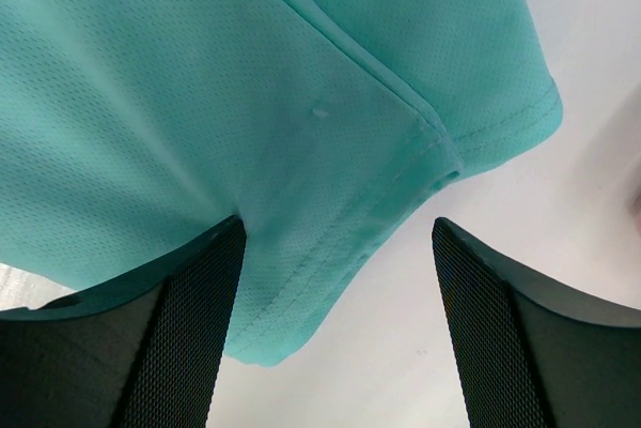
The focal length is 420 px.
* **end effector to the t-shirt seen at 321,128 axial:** 1.6 cm.
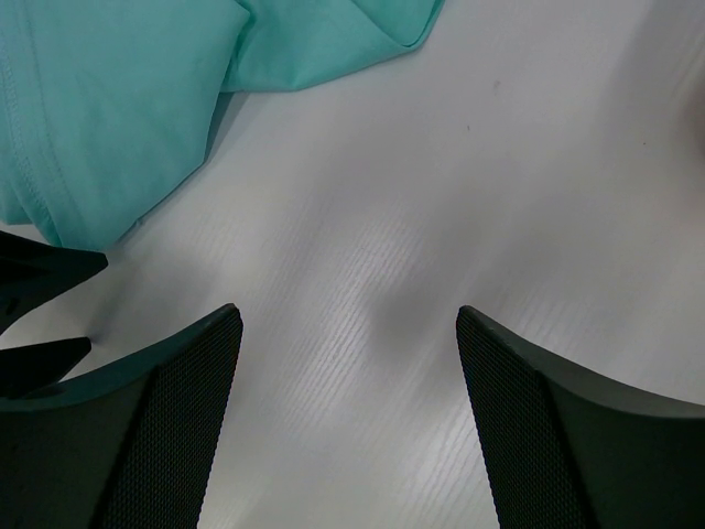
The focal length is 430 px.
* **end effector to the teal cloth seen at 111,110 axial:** 14.6 cm.
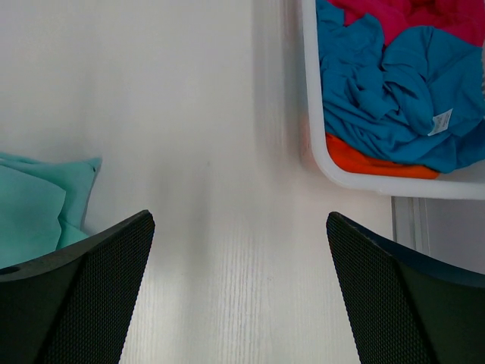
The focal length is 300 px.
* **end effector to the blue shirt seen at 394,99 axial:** 19.1 cm.
